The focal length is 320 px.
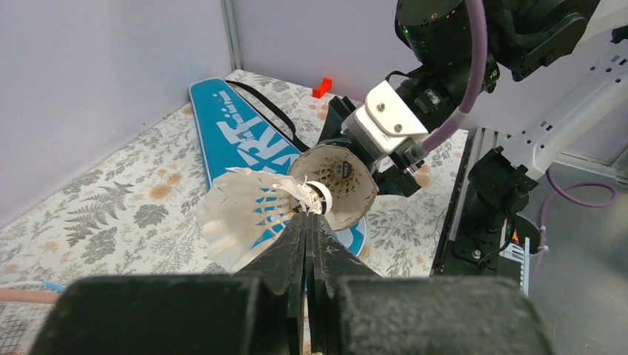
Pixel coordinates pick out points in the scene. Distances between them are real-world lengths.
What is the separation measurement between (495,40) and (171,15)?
74.5 cm

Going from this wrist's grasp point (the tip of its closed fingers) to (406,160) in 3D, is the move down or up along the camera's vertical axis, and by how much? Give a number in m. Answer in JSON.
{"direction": "up", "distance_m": 0.034}

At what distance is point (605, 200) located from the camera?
624 millimetres

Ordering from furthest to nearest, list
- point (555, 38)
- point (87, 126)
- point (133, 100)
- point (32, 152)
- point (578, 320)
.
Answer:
point (133, 100)
point (87, 126)
point (32, 152)
point (578, 320)
point (555, 38)

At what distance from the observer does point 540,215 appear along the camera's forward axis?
1.957 ft

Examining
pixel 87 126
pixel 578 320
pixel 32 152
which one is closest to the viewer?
pixel 578 320

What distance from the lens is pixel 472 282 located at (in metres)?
0.034

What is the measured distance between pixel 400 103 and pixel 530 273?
0.445 meters

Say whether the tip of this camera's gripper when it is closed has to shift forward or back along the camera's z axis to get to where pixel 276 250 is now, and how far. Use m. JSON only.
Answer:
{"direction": "back", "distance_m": 0.052}

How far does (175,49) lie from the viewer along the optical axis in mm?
796

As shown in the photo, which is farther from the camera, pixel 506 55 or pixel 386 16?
pixel 386 16

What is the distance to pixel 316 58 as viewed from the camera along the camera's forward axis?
88.9cm

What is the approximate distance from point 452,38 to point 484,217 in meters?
0.389

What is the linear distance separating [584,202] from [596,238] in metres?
0.091

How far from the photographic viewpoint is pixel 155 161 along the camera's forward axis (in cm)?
69.5

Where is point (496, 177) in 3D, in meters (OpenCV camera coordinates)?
(0.274, -0.005, 0.479)

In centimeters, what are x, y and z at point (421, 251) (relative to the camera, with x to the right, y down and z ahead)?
(18.0, 12.1, 54.2)

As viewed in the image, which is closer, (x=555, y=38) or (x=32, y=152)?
(x=555, y=38)

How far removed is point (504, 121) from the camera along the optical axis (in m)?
0.769

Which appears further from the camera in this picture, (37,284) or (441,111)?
(37,284)

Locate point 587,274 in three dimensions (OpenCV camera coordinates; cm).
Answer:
(44.2, 15.3, 51.2)

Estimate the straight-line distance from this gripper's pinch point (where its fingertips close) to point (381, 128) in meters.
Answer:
0.112

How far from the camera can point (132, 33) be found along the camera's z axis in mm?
681

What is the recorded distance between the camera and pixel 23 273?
0.504 metres

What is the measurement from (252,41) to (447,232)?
0.761 meters

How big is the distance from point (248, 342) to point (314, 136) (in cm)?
74.1

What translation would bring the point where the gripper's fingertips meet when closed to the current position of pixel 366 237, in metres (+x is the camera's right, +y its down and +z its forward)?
(0.093, 0.080, 0.413)
